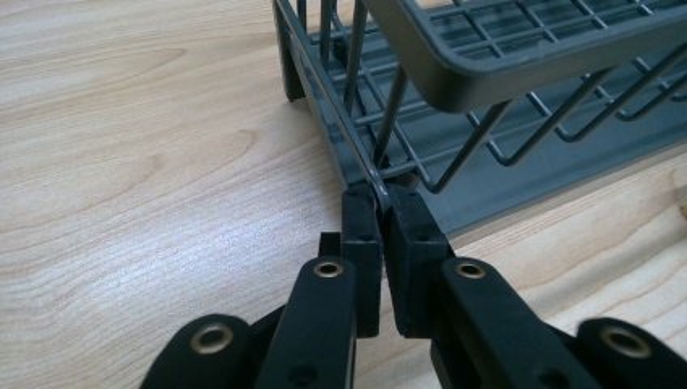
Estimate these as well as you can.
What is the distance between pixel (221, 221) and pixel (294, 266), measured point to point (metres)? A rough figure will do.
0.04
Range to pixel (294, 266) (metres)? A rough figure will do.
0.14
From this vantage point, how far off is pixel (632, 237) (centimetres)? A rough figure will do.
16
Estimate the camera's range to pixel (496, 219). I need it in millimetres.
151
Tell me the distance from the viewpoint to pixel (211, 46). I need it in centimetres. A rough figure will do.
19
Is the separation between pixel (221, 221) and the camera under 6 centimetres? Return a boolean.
False
